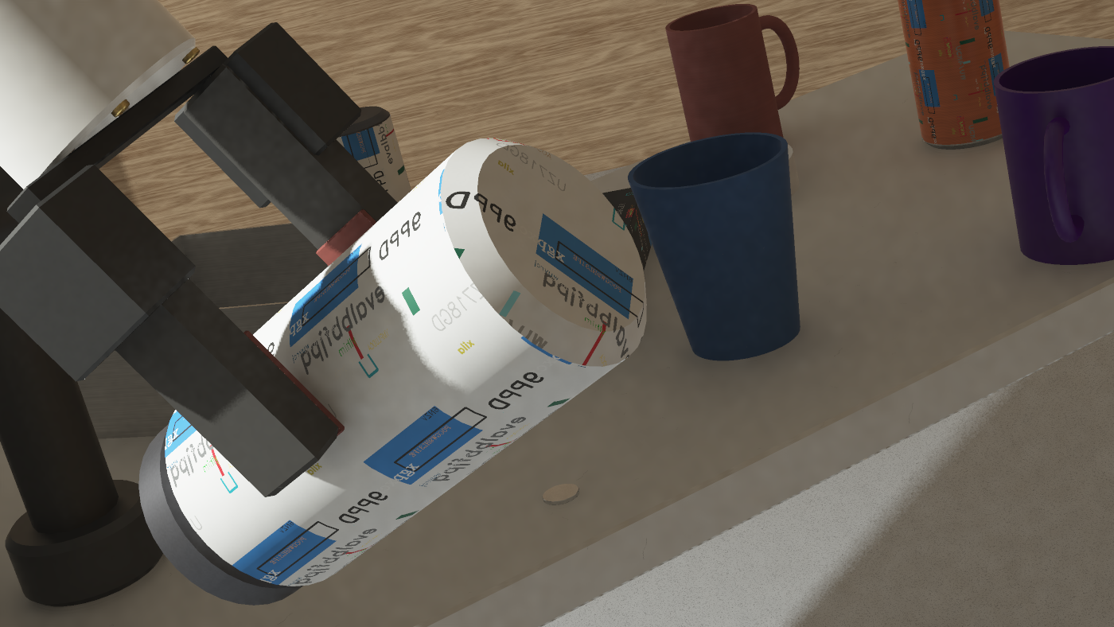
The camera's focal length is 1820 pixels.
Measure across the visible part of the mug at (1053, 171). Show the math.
Real size ≈ 12.5 cm
Endpoints: (1053, 52), (1053, 263)
Size in the image = 263 - 52 = 211 px
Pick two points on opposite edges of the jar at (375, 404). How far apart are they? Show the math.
Real size ≈ 15.5 cm
Endpoints: (186, 577), (604, 196)
Size in the image = sqrt((604 - 186)^2 + (577 - 196)^2) = 566 px
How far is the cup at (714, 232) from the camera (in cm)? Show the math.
Real size ≈ 12.8 cm
Endpoints: (705, 138), (727, 359)
Size in the image = sqrt((727 - 705)^2 + (359 - 138)^2) = 222 px
Depth = focal length * real size / size in the image = 1820 * 12.8 / 222 = 104.9 cm
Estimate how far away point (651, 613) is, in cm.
223.1
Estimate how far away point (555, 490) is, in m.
0.89
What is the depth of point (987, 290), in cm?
100.3
